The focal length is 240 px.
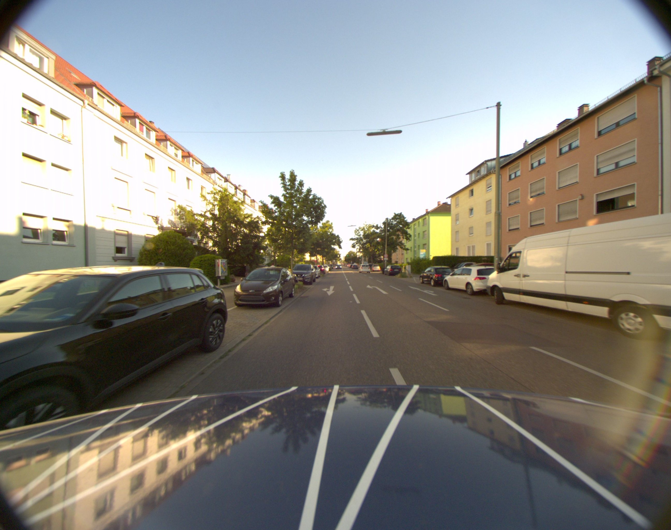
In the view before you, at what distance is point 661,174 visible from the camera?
529 inches

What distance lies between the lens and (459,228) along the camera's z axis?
3655 centimetres

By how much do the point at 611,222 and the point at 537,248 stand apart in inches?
590

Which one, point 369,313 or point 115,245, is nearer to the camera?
point 369,313

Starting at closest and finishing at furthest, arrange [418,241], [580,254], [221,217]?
1. [580,254]
2. [221,217]
3. [418,241]

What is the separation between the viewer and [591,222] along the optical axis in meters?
17.2

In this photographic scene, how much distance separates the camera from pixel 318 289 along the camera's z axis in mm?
15951

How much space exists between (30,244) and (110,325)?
15.4 m

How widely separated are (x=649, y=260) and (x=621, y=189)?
1701 centimetres

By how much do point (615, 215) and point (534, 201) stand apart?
7.03 m

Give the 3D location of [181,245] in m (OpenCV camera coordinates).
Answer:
(-10.72, -1.53, 16.22)

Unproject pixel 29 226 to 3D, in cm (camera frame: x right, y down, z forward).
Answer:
(-1458, -195, 1119)

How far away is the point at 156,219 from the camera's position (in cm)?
1856

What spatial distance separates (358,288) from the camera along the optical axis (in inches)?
639

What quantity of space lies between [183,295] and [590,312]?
903 cm

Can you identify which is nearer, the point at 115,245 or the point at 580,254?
the point at 580,254

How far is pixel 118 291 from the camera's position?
2.70 meters

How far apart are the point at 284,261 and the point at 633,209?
134ft

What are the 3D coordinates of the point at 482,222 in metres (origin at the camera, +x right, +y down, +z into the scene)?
(18.89, -5.89, 30.46)

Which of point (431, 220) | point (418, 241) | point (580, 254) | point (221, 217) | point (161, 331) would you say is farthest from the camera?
point (418, 241)

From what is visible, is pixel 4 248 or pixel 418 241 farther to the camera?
pixel 418 241

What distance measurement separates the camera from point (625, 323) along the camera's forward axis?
5.17 meters

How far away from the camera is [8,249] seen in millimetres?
10288
